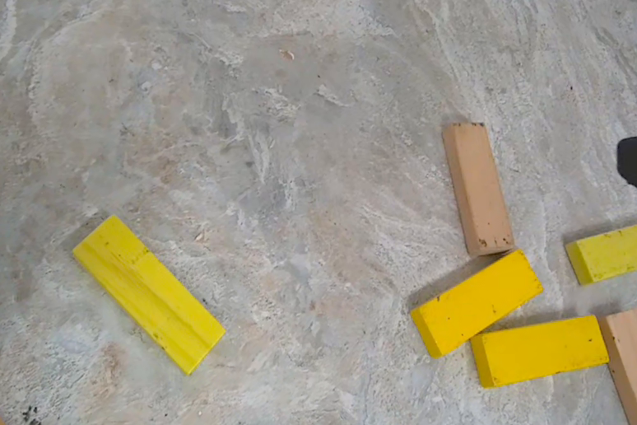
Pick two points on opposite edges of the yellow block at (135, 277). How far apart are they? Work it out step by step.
True size ~ 8.7 cm
Edge pixels: (92, 232), (207, 353)
Size in the image = sqrt((207 - 92)**2 + (353 - 232)**2) = 167 px
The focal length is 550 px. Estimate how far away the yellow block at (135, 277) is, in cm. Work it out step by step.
Depth = focal length * true size / size in the image = 550 * 8.7 / 167 = 28.7 cm
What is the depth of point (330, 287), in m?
0.340
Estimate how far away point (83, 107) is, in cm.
33.8
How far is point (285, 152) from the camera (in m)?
0.364
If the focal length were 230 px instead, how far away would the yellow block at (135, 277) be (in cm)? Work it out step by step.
Depth = focal length * true size / size in the image = 230 * 8.7 / 167 = 12.0 cm
